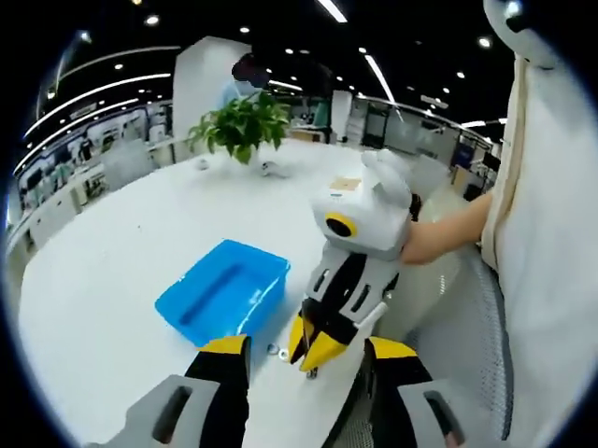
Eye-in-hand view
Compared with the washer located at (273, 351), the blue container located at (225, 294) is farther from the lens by 56 millimeters.
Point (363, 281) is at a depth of 167 millimeters.
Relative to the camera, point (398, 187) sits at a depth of 123 millimeters.
